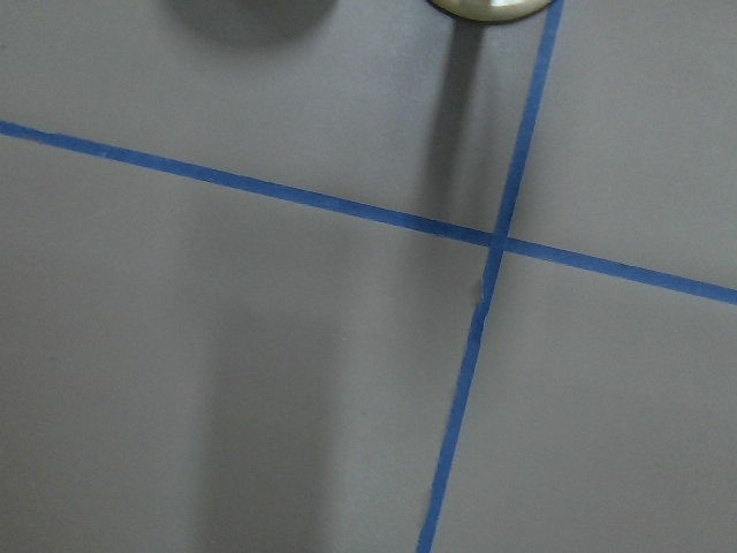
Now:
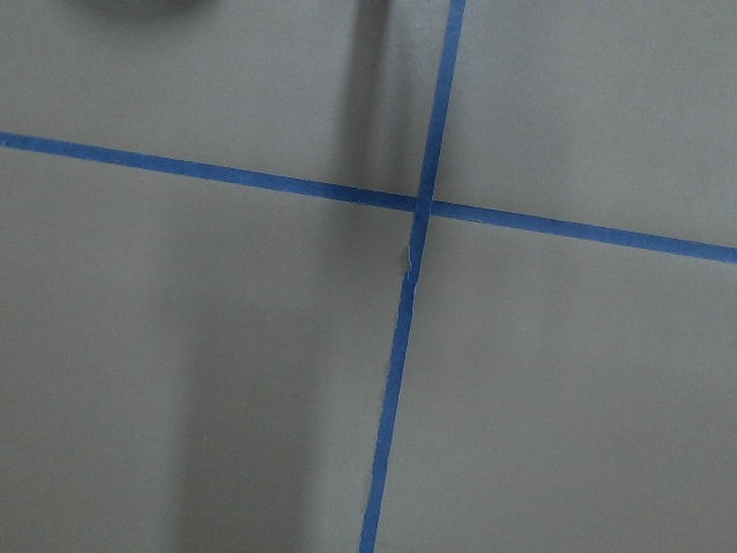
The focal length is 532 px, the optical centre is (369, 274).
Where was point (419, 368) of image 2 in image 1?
[484, 395]
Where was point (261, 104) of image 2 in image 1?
[351, 134]
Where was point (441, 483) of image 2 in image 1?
[497, 507]
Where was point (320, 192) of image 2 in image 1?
[401, 222]
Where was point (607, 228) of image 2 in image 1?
[674, 276]
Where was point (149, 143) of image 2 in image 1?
[242, 164]
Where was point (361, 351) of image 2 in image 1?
[429, 376]
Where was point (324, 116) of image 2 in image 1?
[409, 150]
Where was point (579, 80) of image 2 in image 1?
[657, 132]
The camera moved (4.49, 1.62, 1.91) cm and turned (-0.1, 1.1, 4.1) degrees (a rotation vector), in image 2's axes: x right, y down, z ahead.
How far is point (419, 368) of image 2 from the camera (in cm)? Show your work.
Same point in image 1: (484, 395)
Lens distortion: small
Corrected for the turn = (484, 395) rotated by (0.1, -1.1, -4.1) degrees = (482, 385)
Disparity in x = 482 - 419 = 63 px
Pixels from centre = 482 - 369 = 113 px
Depth = (focal length · move right - pixels from centre · move ahead) / disparity = (532 · 4.49 - 113 · 1.91) / 63 = (2388.68 - 215.83) / 63 = 2172.85 / 63 = 34.5 cm
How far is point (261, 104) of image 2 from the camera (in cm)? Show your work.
Same point in image 1: (351, 134)
Lens distortion: small
Corrected for the turn = (351, 134) rotated by (0.1, -1.1, -4.1) degrees = (331, 135)
Disparity in x = 331 - 261 = 70 px
Pixels from centre = 331 - 369 = -38 px
Depth = (focal length · move right - pixels from centre · move ahead) / disparity = (532 · 4.49 - (-38) · 1.91) / 70 = (2388.68 - (-72.58)) / 70 = 2461.26 / 70 = 35.2 cm
